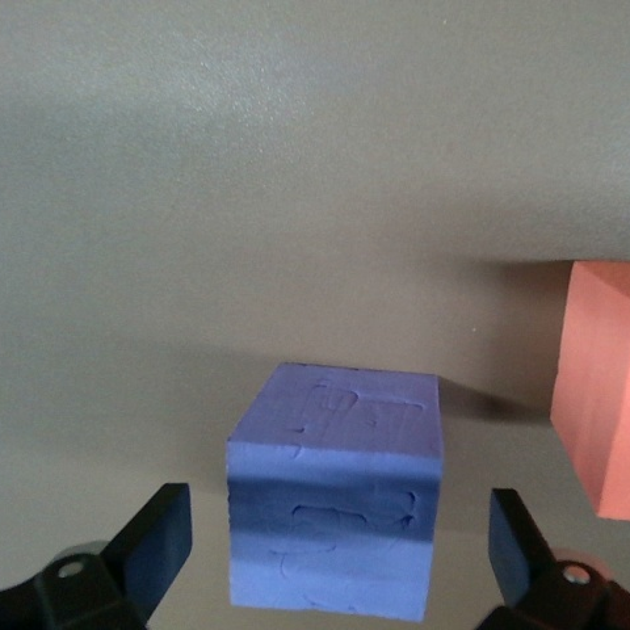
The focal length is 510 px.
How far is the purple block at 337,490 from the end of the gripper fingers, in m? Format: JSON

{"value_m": 0.024}

